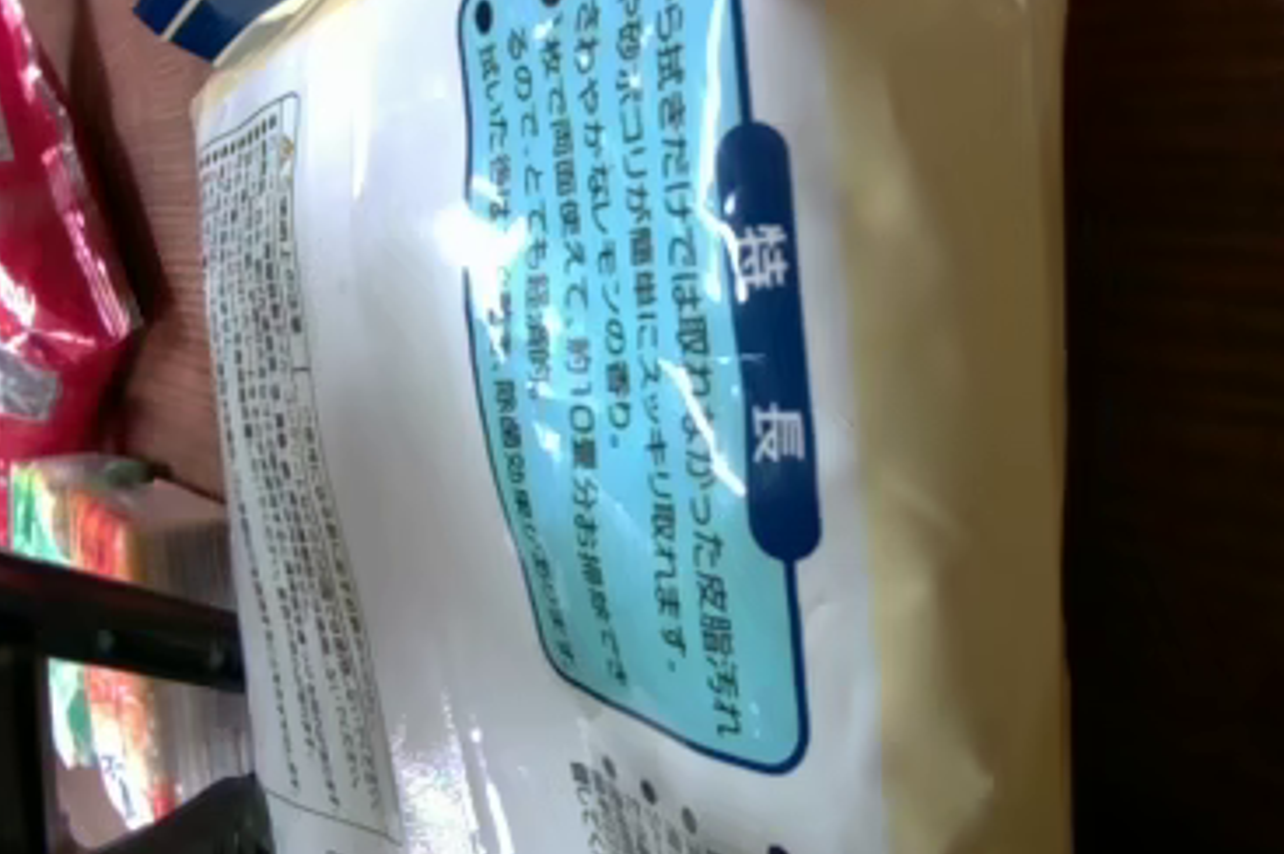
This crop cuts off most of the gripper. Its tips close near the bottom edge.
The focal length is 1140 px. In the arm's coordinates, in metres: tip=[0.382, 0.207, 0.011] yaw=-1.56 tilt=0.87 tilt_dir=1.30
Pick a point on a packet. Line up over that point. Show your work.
Packet: at (631, 134)
Spot straight below the gripper: (644, 835)
Error right in the image: about 0.005 m
Error up in the image: about 0.057 m
Image right, in the arm's axes = (cos(yaw), sin(yaw)) = (cos(-1.56), sin(-1.56)) = (0.011, -1.000)
Image up, in the arm's axes = (-sin(yaw), cos(yaw)) = (1.000, 0.011)
Move = error right * image right + error up * image up = 0.005 * (0.011, -1.000) + 0.057 * (1.000, 0.011) = (0.057, -0.004) m
New position = tip + move = (0.382, 0.207) + (0.057, -0.004) = (0.439, 0.203) m
Length of the move = sqrt(0.057^2 + (-0.004)^2) = 0.057 m
Already lined up (within 0.02 m)? 0.057 >= 0.02, so no
